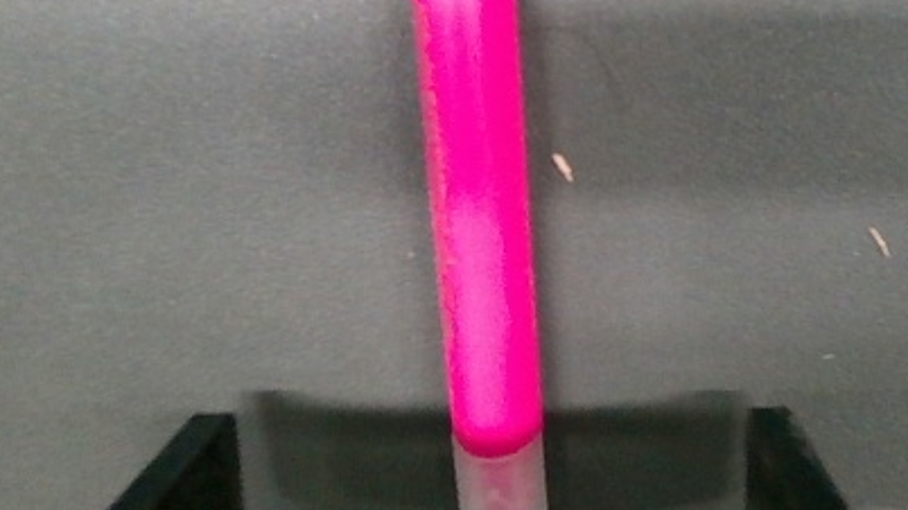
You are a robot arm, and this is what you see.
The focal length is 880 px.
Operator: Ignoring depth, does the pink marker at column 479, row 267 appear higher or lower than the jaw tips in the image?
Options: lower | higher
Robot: higher
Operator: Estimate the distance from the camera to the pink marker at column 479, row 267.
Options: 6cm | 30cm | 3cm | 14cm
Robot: 14cm
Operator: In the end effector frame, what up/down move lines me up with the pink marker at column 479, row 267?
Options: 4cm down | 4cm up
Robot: 4cm up
